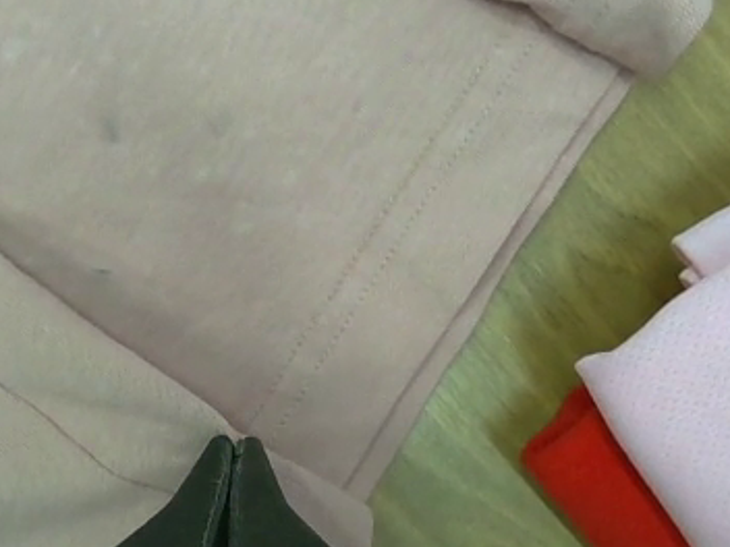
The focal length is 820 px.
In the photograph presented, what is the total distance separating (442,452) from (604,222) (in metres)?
0.065

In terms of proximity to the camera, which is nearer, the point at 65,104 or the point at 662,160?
the point at 65,104

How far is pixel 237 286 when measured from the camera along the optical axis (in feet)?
0.595

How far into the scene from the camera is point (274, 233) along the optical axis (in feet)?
0.599

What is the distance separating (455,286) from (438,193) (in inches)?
0.83

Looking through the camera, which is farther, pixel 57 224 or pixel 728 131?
pixel 728 131

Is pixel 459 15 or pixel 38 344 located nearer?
pixel 38 344

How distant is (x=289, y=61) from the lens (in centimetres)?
18.3

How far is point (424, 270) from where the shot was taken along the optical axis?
18.7 cm

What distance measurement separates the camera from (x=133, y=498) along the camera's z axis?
0.177 m

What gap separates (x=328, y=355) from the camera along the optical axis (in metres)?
0.185

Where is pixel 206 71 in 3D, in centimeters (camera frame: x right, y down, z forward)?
(-3.5, -4.4, 18.0)

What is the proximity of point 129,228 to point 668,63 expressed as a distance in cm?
12.0

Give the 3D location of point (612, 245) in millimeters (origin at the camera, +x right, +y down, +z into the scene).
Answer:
(57, -6, 198)

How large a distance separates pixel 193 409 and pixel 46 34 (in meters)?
0.088

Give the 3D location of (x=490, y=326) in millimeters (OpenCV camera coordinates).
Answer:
(29, 13, 193)

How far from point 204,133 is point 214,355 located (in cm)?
4.9

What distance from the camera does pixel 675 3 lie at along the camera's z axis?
0.174 m

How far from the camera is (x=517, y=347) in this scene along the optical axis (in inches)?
7.65

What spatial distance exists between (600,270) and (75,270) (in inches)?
4.73

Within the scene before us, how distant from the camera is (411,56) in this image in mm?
188
